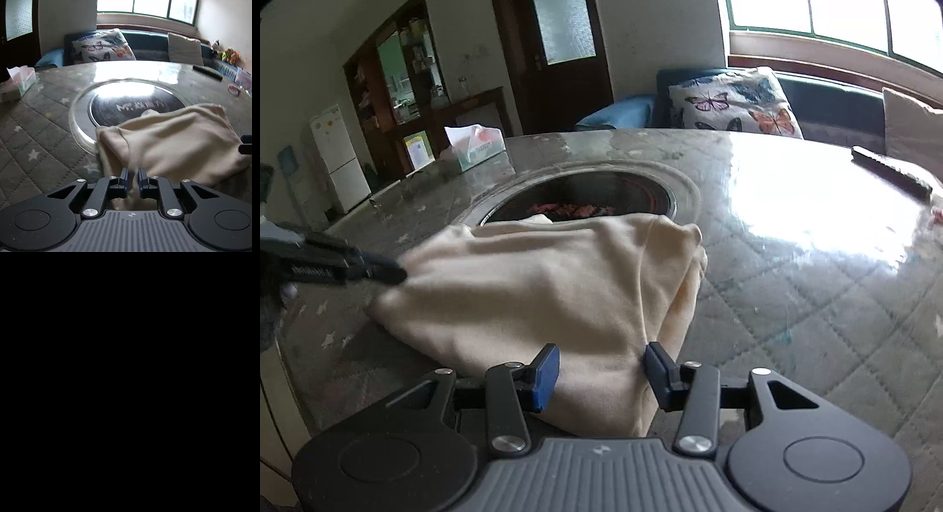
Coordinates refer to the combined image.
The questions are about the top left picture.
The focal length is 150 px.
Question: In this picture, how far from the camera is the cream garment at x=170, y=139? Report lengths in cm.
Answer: The camera is 19.9 cm from the cream garment at x=170, y=139.

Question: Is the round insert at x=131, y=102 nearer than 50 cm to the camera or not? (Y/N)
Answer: Y.

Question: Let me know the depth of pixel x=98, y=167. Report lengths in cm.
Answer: It's 19.5 cm away.

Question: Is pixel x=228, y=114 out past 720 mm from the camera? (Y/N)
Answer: N.

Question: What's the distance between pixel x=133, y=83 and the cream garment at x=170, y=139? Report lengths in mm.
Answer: 255 mm

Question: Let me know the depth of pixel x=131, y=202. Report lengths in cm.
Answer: Close to 13.4 cm.

